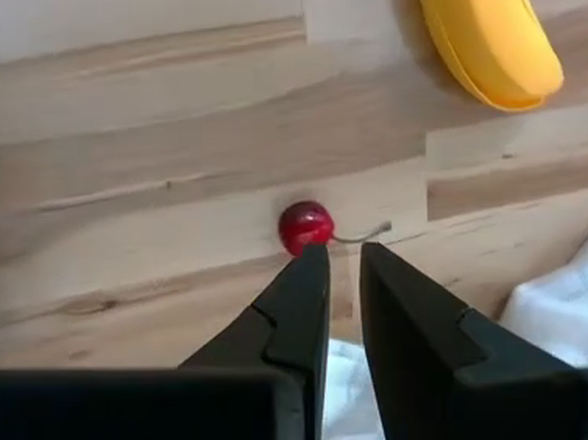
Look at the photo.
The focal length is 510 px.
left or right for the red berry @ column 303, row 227 left
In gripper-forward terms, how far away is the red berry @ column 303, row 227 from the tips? approx. 9.9 centimeters
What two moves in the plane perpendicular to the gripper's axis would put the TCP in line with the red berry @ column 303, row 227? 1.2 centimeters to the left, then 3.6 centimeters down
